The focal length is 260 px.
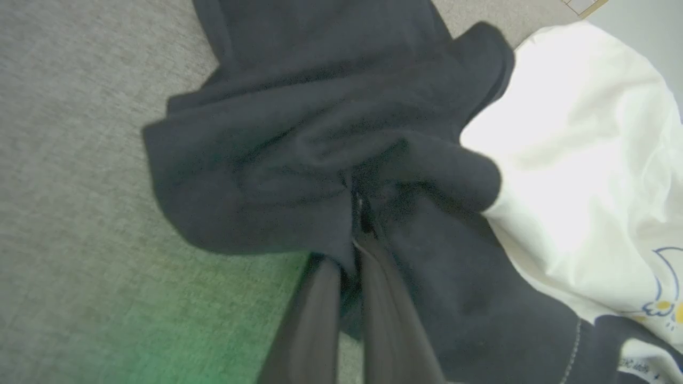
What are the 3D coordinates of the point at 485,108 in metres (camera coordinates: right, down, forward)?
(0.079, -0.040, 0.142)

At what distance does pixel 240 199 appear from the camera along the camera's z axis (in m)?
0.093

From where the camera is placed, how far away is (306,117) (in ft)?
0.337

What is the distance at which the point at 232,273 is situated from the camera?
87mm

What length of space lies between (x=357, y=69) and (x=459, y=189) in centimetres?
6.9

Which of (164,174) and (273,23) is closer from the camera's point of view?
(164,174)

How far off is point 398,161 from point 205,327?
0.088m

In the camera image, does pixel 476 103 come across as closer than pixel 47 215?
No

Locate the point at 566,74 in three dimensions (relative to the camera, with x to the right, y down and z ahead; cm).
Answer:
(16.3, -7.7, 18.2)

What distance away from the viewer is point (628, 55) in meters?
0.195

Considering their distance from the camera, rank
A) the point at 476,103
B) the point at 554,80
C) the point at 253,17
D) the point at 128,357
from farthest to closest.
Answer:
the point at 554,80 > the point at 476,103 > the point at 253,17 > the point at 128,357

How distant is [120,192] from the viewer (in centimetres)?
8.1

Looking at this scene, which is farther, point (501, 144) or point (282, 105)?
point (501, 144)

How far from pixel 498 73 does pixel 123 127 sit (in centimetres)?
16.1

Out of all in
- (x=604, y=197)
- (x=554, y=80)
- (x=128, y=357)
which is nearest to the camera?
(x=128, y=357)

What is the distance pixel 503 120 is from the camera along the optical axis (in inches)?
5.81

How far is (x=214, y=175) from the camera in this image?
0.093 m

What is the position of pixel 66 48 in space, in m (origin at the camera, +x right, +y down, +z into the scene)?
(-0.095, -0.046, 0.085)

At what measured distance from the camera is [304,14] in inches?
4.62

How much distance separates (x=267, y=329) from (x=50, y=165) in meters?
0.086

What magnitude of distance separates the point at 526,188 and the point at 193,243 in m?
0.148

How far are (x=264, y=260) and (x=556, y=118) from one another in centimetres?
19.5

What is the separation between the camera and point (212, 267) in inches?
3.36
